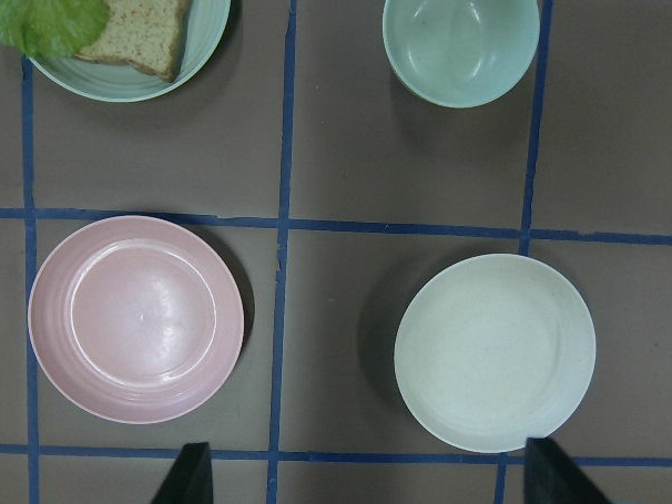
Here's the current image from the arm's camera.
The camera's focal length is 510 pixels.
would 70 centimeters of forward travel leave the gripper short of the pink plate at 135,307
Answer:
No
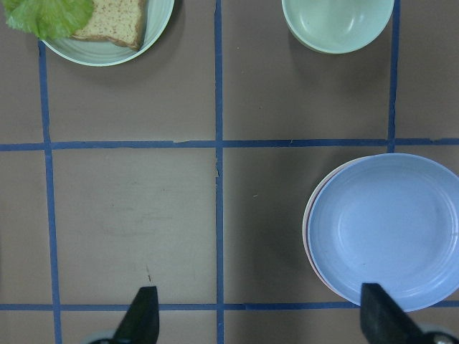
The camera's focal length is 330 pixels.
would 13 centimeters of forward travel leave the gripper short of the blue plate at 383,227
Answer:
Yes
